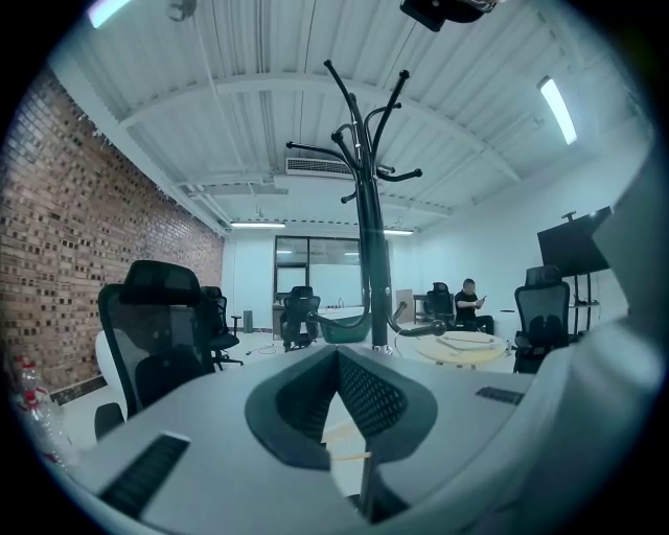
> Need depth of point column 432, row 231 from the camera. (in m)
5.97 m
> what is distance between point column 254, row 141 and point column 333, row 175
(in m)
1.68 m
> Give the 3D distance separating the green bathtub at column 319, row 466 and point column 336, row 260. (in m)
Not in view
